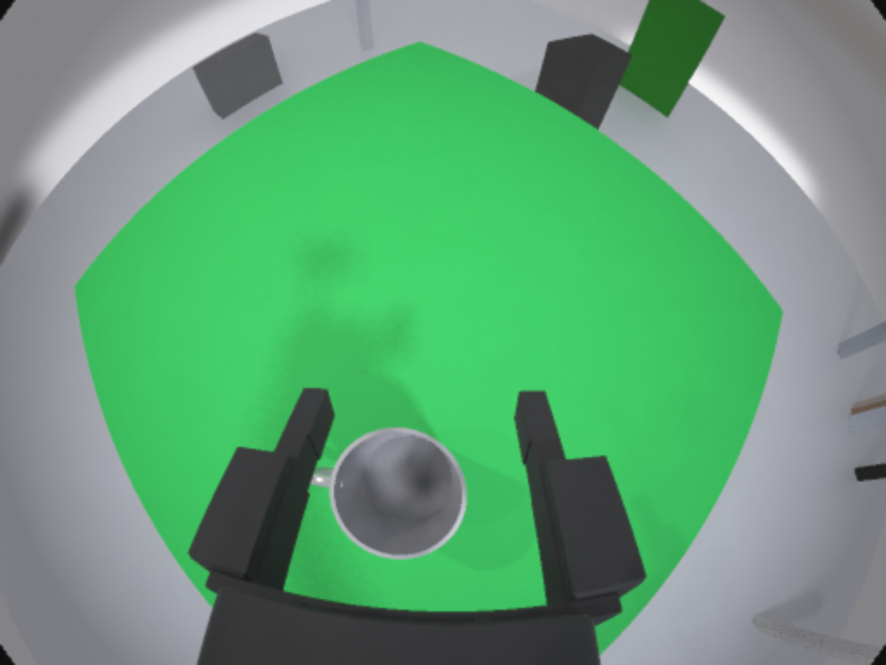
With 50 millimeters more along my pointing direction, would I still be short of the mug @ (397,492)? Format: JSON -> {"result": true}
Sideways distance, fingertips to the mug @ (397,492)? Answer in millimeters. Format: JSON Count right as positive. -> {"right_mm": -38}
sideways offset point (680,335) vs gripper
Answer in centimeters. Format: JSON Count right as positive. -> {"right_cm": 32.0}
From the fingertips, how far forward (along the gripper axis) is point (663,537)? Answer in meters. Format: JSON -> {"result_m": 0.028}
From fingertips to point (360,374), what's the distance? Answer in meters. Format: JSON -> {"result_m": 0.229}
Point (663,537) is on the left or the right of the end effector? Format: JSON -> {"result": "right"}
